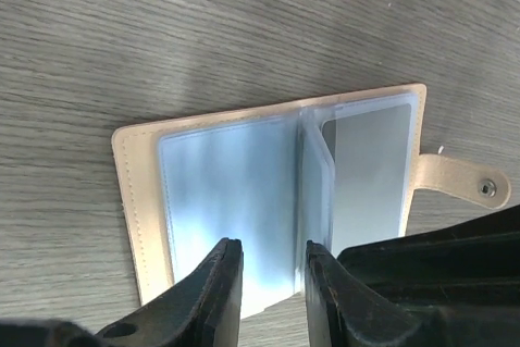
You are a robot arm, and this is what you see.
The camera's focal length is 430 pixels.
If the hand keeps moving straight where it points, how far until the fingertips are level with the card holder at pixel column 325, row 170 (cm)? Tell me briefly.

Roughly 3.5 cm ahead of the tips.

Which direction and how far sideways to align the fingertips with the card holder (cm)? Tell me briefly.

Roughly 2.1 cm right for the card holder.

